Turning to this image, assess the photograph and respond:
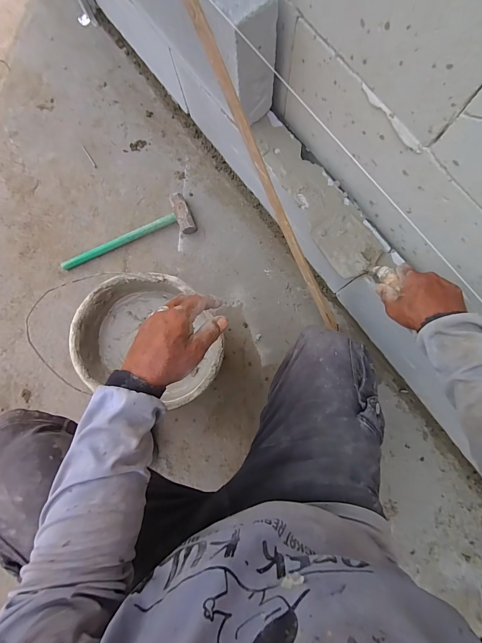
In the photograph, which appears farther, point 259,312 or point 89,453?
point 259,312

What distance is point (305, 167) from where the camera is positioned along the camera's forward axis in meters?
0.58

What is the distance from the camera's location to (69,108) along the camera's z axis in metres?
0.86

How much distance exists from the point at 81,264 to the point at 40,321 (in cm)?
17.8

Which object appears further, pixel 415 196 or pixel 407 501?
pixel 407 501

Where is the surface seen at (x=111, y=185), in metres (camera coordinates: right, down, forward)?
(-0.359, -0.379, 0.839)

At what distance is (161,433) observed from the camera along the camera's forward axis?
759mm

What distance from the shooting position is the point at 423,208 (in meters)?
0.46

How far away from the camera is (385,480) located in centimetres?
72.7

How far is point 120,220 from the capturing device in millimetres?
821

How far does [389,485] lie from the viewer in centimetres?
72.4

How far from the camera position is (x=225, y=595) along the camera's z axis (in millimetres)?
237

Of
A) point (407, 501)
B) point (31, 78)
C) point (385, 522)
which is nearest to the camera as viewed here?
point (385, 522)

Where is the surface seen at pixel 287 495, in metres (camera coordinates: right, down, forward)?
(0.064, 0.241, 0.439)

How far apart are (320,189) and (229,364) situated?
1.441ft

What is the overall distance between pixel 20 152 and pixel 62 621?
1.06m

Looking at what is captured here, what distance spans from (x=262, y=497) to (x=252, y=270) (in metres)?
0.52

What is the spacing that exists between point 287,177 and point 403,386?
53.7cm

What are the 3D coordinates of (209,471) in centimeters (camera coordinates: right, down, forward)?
(-7.4, 35.2, 74.2)

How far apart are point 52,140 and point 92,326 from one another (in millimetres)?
610

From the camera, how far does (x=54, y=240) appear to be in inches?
32.51

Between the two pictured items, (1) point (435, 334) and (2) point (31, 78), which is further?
(2) point (31, 78)

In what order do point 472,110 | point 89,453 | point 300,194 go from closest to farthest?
point 89,453 → point 472,110 → point 300,194
